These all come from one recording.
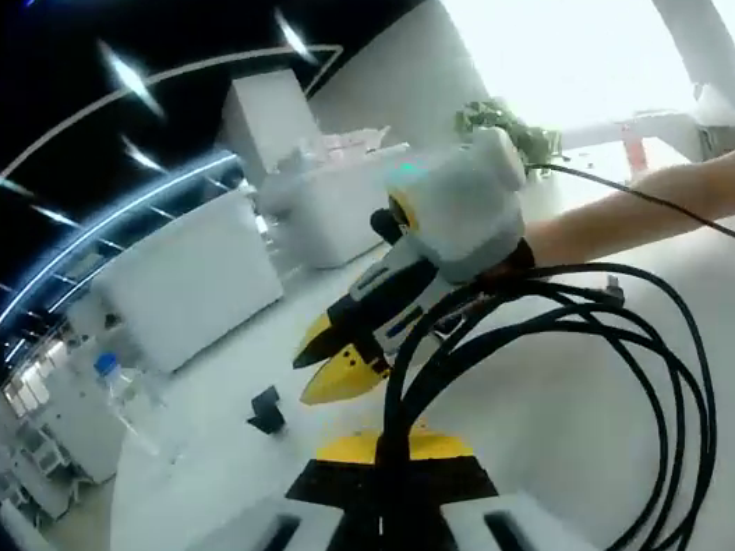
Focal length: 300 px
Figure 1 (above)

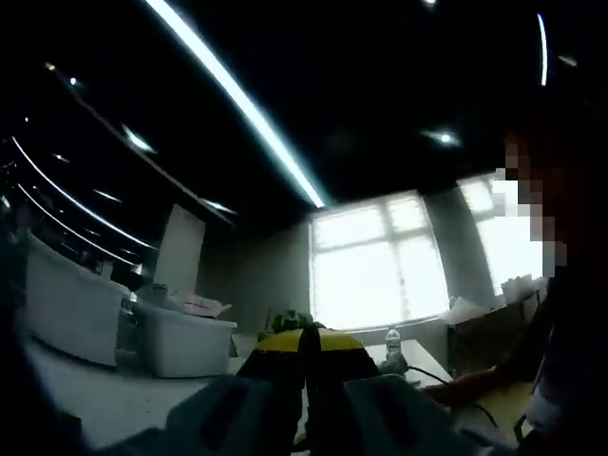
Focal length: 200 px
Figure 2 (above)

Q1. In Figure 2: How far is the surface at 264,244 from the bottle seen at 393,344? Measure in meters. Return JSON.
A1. {"value_m": 2.948}

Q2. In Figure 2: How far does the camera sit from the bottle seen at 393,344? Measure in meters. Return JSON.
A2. {"value_m": 0.688}

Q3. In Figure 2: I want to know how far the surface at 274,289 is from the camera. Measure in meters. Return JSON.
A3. {"value_m": 2.912}

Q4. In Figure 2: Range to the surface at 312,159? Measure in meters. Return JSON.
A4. {"value_m": 2.415}

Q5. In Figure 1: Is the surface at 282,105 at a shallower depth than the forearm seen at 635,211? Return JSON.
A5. {"value": false}

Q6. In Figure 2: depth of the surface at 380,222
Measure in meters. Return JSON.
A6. {"value_m": 2.676}

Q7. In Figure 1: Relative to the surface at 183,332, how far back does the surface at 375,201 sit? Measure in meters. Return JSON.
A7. {"value_m": 0.226}

